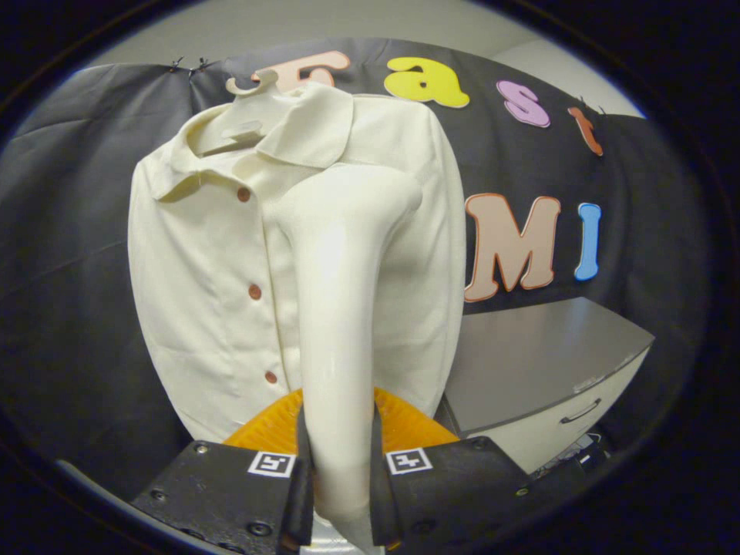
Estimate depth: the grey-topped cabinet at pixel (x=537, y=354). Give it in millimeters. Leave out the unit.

381

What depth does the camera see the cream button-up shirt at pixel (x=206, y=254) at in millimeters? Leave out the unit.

201

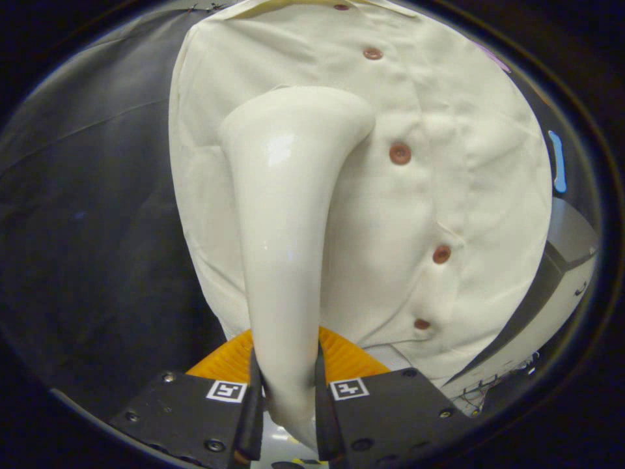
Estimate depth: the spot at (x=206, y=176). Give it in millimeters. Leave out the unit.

175

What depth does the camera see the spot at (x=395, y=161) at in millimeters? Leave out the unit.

134

